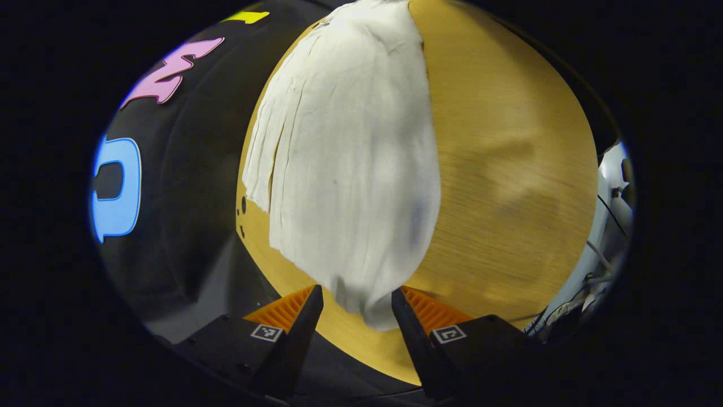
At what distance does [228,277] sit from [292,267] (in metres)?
0.478

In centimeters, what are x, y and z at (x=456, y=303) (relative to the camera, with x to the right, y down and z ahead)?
(6.9, 8.0, 10.1)

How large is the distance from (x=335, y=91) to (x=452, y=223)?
214 mm

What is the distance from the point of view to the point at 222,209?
1.633 feet

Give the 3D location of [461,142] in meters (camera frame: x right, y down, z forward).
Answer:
(0.066, -0.048, 0.100)

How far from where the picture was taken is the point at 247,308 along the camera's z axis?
1.516 ft

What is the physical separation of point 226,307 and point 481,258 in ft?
2.395

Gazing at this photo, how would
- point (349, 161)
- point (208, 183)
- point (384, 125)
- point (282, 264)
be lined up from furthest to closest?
point (208, 183), point (282, 264), point (349, 161), point (384, 125)

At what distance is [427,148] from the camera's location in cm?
11.7

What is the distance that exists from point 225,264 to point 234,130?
1.771ft

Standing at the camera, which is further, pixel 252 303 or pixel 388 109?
pixel 252 303

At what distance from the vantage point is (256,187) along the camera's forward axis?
36.1 centimetres

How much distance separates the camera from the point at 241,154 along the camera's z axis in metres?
0.505

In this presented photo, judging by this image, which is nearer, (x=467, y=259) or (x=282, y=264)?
(x=467, y=259)

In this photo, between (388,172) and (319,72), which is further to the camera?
(319,72)

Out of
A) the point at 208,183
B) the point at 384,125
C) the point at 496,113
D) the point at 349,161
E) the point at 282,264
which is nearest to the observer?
the point at 496,113

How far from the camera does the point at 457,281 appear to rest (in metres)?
0.103

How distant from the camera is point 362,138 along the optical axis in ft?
0.510

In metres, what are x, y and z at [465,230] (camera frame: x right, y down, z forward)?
(0.066, 0.017, 0.102)

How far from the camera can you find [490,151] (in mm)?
87

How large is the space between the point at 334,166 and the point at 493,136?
0.150 meters

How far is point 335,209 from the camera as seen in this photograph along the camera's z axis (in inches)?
7.13

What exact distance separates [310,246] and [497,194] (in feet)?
0.672
